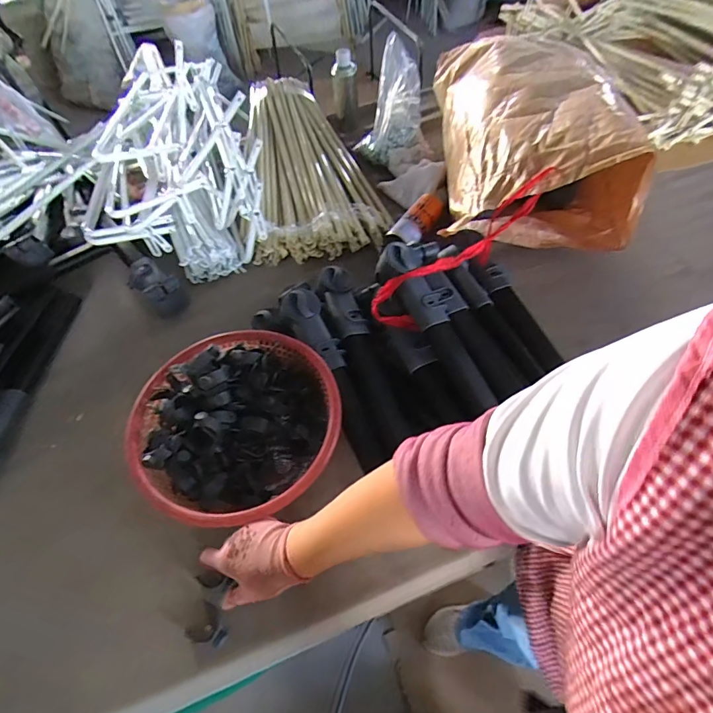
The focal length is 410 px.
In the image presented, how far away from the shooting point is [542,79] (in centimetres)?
86.2

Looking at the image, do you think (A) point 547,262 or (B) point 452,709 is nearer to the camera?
(A) point 547,262

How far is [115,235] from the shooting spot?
0.868 meters

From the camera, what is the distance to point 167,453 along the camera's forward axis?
22.85 inches

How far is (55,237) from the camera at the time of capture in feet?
2.969

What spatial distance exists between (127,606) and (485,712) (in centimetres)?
94.6

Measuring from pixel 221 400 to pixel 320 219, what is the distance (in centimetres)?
47.7

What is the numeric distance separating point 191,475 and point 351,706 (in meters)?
0.844

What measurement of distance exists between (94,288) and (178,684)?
0.755 metres

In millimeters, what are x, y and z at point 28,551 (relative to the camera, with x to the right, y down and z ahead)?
(-470, 279, 587)

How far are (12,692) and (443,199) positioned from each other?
3.622 feet

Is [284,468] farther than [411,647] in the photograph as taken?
No

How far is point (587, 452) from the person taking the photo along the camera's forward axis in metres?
0.221

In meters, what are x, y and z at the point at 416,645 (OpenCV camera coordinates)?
(0.159, 0.769, 1.088)

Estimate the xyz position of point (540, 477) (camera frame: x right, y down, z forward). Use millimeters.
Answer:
(114, 75, 254)

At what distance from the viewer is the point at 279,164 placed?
41.05 inches

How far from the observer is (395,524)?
39.2 centimetres

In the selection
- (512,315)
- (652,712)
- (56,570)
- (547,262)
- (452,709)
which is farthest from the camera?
(452,709)

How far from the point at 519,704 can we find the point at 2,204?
1.604 m

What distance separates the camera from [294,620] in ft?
1.754

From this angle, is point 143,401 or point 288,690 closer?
point 143,401

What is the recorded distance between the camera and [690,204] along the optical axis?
0.947 meters

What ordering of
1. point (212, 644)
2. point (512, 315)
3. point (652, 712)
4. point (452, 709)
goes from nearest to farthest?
point (652, 712) < point (212, 644) < point (512, 315) < point (452, 709)
